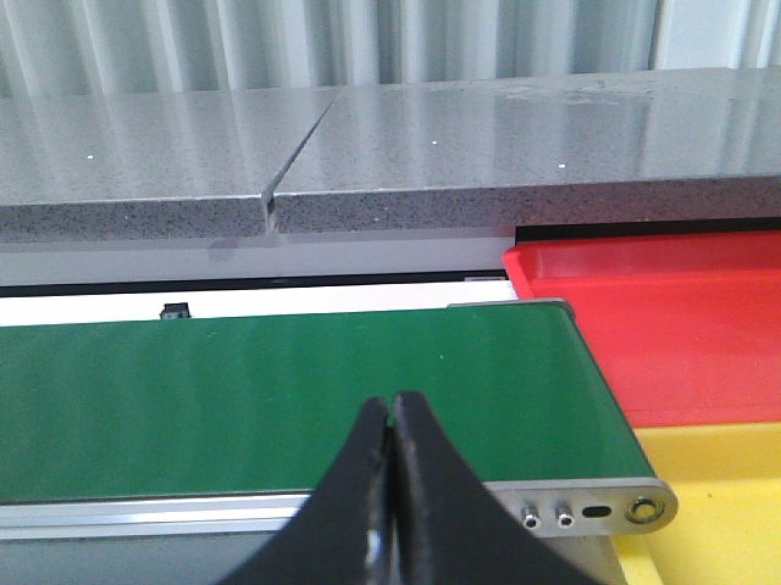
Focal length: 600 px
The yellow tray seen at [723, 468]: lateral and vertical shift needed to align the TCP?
Right: 0.180 m and down: 0.144 m.
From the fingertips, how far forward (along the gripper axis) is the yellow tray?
0.179 m.
